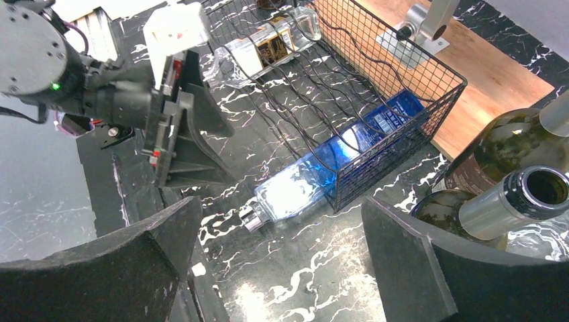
**Euclidean distance, fingertips → the bottle at (526, 200) (centimeters)?**
The Euclidean distance from the gripper fingertips to the bottle at (526, 200) is 12.7cm.

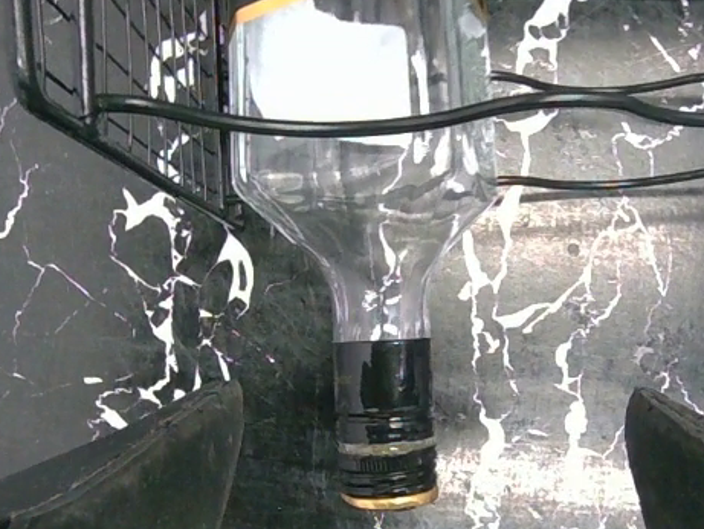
**Euclidean distance, fingertips → the rack at (145, 109) (centimeters)?**
The Euclidean distance from the gripper fingertips to the rack at (145, 109) is 8.3cm.

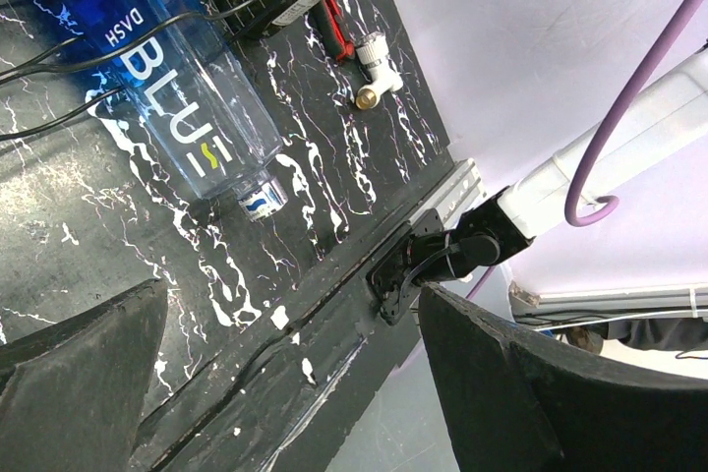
**Euclidean distance, fingertips → the bottle at (200, 107) (centimeters)?**
The Euclidean distance from the gripper fingertips to the bottle at (200, 107) is 17.1cm.

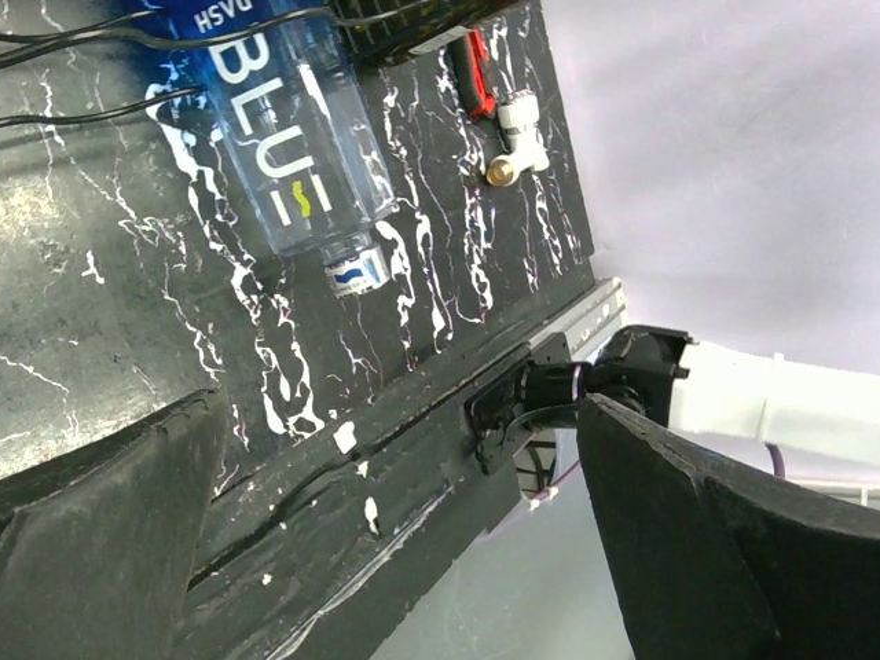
**Euclidean distance, fingertips → the cap at (356, 274) (centimeters)?**
The Euclidean distance from the gripper fingertips to the cap at (356, 274) is 18.6cm.

